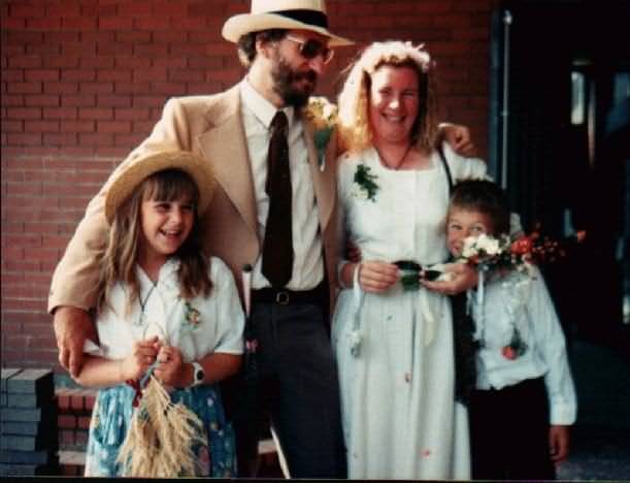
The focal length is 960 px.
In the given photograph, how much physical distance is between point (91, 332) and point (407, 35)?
2762 millimetres

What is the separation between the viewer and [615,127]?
9.28m

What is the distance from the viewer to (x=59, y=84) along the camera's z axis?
5.28 metres

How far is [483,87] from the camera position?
16.9ft

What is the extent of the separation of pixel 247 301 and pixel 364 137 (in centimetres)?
72

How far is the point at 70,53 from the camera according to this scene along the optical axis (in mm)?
5203

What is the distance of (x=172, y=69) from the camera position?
5219mm

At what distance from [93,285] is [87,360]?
0.24 meters

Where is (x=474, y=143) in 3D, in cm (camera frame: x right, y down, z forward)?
(86, -53, 519)

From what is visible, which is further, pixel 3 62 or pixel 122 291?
pixel 3 62

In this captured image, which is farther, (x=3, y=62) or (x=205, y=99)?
(x=3, y=62)

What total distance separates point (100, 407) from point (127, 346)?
0.21 meters

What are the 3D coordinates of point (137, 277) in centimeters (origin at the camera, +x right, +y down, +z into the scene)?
(-57, 11, 309)

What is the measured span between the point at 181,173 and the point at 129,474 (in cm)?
95

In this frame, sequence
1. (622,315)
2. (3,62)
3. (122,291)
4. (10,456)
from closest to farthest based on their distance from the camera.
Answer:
(122,291)
(10,456)
(3,62)
(622,315)

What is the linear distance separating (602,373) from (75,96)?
15.7 feet

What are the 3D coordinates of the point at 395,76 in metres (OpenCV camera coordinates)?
(0.28, -0.57, 3.31)

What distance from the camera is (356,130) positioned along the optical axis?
135 inches

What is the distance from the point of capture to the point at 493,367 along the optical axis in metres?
3.32

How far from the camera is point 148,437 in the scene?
116 inches

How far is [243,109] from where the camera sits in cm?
338

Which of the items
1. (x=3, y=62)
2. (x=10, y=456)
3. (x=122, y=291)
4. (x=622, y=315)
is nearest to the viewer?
(x=122, y=291)
